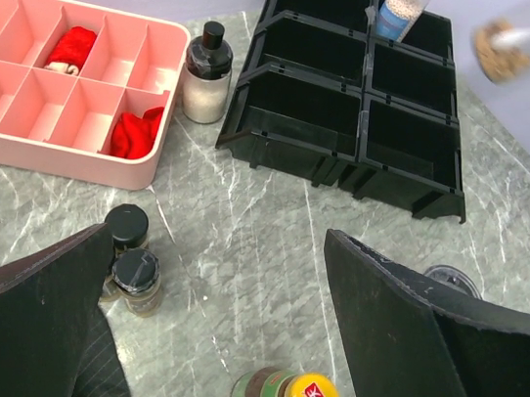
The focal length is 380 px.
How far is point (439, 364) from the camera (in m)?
0.066
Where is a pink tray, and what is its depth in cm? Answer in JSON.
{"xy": [22, 114], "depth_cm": 47.0}
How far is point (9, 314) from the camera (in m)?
0.082
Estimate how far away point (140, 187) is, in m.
0.479
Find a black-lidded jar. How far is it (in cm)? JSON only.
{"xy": [137, 266], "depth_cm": 33.6}
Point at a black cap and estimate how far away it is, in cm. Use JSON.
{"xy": [128, 221], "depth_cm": 35.7}
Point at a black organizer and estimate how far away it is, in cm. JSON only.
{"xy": [349, 109], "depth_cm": 53.8}
